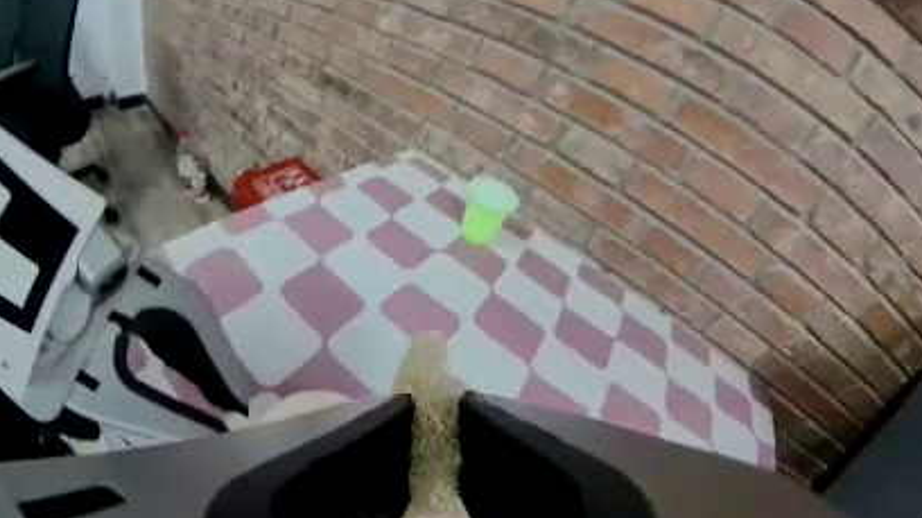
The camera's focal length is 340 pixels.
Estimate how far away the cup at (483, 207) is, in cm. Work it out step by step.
Physical size ≈ 8.8 cm
Endpoints: (464, 233), (501, 184)
Size in the image = √((501 − 464)² + (233 − 184)²) = 61 px
Distance = focal length × physical size ÷ size in the image = 340 × 8.8 ÷ 61 = 49.0 cm
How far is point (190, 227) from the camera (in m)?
1.323
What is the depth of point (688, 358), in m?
0.433
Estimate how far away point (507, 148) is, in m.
0.564
